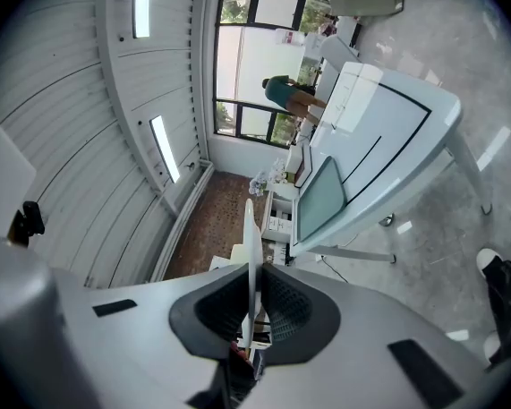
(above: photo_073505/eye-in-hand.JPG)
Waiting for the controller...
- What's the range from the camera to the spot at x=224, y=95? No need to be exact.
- Estimated at 2.6 metres.
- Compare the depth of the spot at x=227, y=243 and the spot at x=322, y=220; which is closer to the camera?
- The spot at x=322, y=220 sits closer.
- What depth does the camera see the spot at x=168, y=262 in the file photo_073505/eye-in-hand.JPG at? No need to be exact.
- Close to 2.5 metres.
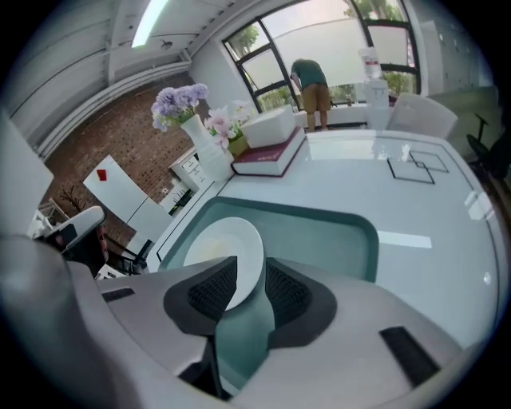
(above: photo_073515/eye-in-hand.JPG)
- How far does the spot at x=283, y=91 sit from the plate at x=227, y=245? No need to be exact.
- Around 3.1 metres.
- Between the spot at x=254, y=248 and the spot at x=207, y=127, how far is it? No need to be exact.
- Around 0.4 metres.
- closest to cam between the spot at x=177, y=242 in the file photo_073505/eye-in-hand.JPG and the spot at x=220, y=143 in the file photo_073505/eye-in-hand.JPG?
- The spot at x=177, y=242 in the file photo_073505/eye-in-hand.JPG sits closer.
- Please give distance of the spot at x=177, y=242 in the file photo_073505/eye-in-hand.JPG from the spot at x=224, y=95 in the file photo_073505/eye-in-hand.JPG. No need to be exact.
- I get 3.6 metres.
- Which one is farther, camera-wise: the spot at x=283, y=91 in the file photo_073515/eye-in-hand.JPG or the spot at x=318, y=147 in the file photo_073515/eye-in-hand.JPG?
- The spot at x=283, y=91 in the file photo_073515/eye-in-hand.JPG, by depth.
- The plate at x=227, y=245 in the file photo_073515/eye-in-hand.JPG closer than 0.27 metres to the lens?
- Yes.
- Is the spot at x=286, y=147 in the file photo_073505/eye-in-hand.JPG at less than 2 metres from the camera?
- No.
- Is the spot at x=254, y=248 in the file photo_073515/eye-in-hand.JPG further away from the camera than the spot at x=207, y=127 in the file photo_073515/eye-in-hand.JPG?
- No.
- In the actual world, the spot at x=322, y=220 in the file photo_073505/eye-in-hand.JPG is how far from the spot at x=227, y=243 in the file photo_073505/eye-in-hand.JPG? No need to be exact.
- Somewhere around 2.9 metres.
